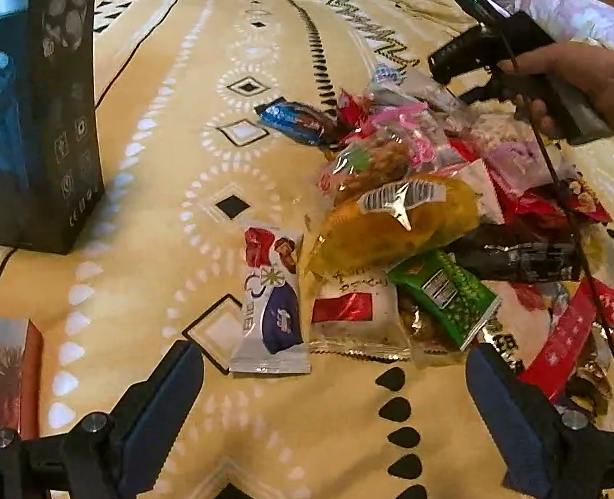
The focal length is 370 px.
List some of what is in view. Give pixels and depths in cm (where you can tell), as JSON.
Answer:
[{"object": "black cable", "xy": [570, 219]}, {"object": "green packet", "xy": [449, 294], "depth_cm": 21.4}, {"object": "yellow patterned cloth", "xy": [171, 160], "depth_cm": 28.1}, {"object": "tall black shaver box", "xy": [19, 100]}]

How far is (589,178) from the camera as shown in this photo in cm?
38.5

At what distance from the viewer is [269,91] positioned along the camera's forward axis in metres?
0.380

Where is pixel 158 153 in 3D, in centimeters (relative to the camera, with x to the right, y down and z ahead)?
(-12.6, -8.0, 28.4)

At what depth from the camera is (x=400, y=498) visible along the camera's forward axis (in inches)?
5.91

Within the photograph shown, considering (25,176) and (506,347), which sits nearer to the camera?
(25,176)

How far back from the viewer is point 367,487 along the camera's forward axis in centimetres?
15.3

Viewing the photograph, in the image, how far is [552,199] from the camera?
24.5 cm

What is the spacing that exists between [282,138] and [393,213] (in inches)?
6.43

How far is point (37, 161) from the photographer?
167 millimetres

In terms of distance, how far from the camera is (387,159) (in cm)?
25.0

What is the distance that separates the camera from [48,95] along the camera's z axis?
0.155 meters

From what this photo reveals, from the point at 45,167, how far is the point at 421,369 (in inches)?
10.04

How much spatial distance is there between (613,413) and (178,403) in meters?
0.286

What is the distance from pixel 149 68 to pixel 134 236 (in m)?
0.272

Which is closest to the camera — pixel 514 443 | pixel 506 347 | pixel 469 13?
pixel 514 443

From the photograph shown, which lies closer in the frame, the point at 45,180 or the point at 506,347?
the point at 45,180

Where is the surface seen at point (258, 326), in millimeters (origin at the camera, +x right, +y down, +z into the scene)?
(-26, 41, 192)
